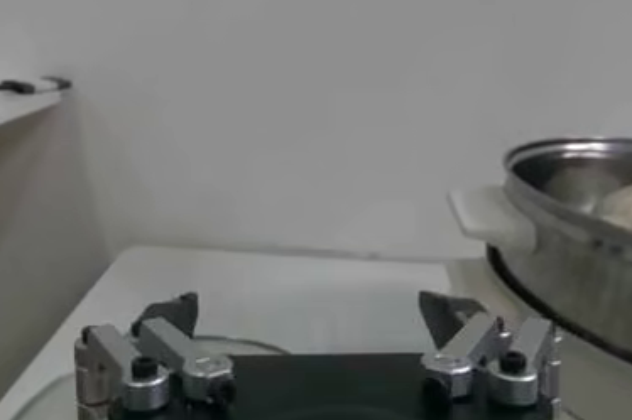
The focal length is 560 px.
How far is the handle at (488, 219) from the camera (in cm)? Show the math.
True size ≈ 4.4 cm
Endpoints: (457, 219), (526, 219)
Size in pixels = 526 - 457 = 69 px
Distance from the camera = focal length * true size / size in pixels = 560 * 4.4 / 69 = 35.7 cm
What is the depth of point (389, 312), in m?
0.63
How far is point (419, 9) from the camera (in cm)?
67.6
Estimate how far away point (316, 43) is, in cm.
70.2
